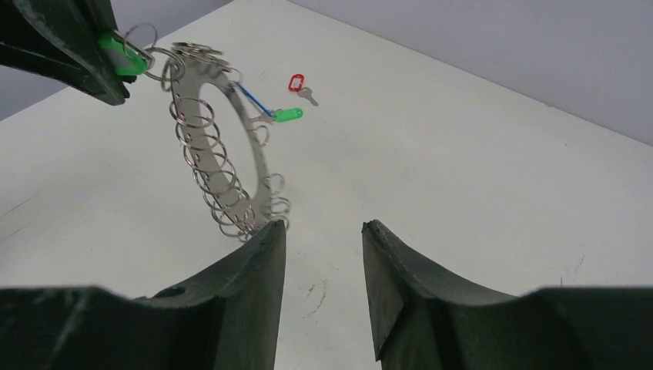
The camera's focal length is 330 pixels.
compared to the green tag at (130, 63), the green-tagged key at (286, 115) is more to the right in this shot.
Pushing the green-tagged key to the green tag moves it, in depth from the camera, closer
